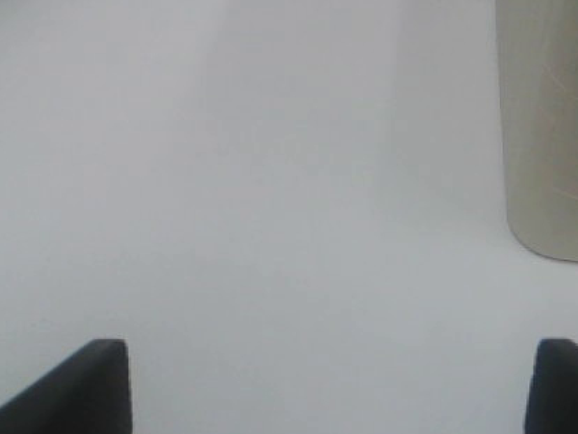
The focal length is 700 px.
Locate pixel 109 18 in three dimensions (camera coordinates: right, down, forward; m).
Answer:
(-0.154, -0.171, 0.613)

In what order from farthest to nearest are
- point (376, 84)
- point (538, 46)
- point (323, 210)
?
point (376, 84), point (323, 210), point (538, 46)

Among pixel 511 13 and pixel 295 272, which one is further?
pixel 511 13

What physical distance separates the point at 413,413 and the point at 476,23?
0.380 metres

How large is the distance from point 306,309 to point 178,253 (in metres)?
0.092

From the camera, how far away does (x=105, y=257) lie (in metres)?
0.448

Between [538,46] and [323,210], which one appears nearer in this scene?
[538,46]

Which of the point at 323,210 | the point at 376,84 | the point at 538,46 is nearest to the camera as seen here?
the point at 538,46

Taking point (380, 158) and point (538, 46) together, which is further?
point (380, 158)

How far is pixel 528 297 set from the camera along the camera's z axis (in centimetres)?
42.8

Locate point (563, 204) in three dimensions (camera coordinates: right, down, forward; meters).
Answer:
(0.162, -0.007, 0.405)

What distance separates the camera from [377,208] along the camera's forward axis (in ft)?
1.558

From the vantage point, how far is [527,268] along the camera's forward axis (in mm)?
442

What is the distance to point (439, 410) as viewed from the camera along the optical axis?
0.381 m

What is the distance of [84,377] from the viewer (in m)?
0.102

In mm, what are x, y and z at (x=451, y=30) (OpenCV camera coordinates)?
(144, -165, 609)

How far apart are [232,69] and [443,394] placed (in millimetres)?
314

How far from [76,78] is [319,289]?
0.272 metres

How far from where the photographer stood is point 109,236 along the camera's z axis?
1.504ft

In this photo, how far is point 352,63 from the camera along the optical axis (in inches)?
22.71

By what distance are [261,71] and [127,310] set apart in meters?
0.239

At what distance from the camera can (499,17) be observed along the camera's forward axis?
23.64 inches

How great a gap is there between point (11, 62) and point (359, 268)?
13.12 inches
